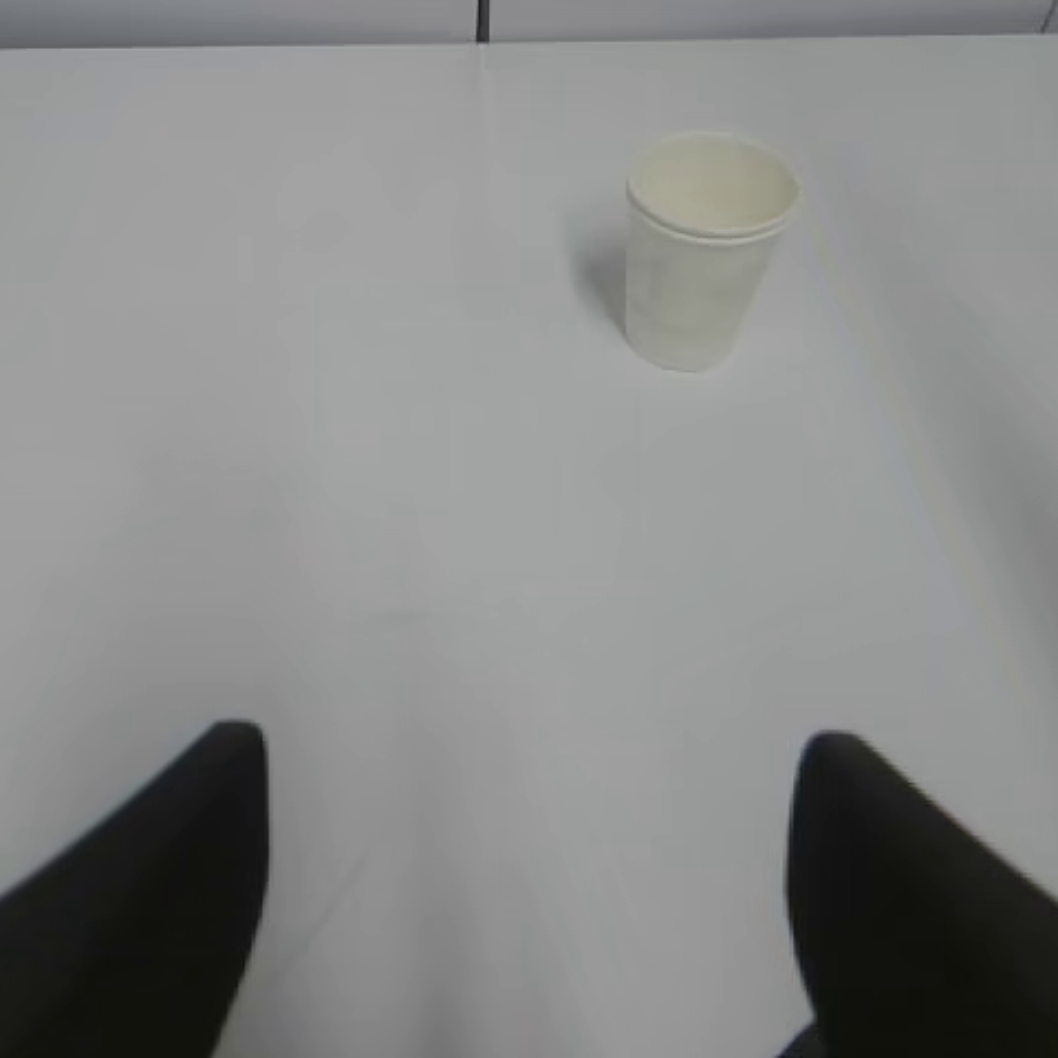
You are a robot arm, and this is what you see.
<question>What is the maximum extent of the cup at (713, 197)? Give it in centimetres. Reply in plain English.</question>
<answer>The physical length of the cup at (713, 197) comes to roughly 10.1 cm.</answer>
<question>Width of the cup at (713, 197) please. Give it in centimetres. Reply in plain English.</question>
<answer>The width of the cup at (713, 197) is 5.9 cm.</answer>
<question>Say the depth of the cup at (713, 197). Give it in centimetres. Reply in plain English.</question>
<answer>The cup at (713, 197) has a depth from the camera of 48.0 cm.</answer>
